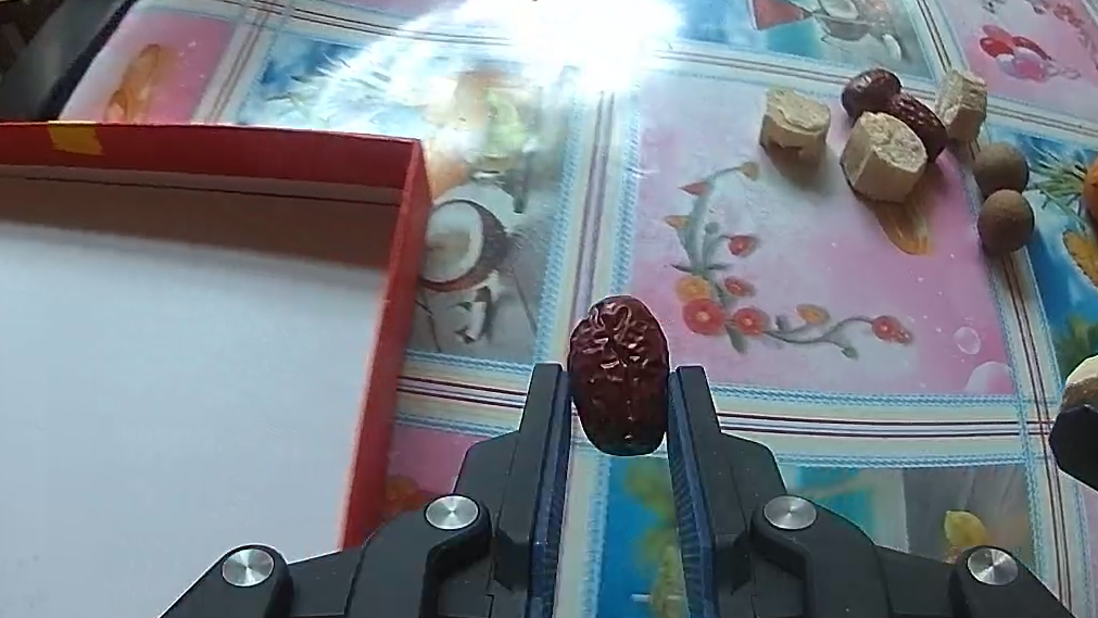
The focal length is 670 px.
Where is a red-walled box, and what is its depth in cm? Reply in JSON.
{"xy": [88, 361], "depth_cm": 15.2}
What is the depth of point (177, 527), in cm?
13.1
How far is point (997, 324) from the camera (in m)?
0.197
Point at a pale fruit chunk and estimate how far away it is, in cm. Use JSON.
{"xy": [884, 160], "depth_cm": 21.2}
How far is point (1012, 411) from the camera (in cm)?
17.8
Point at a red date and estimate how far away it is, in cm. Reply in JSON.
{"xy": [619, 355], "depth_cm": 11.8}
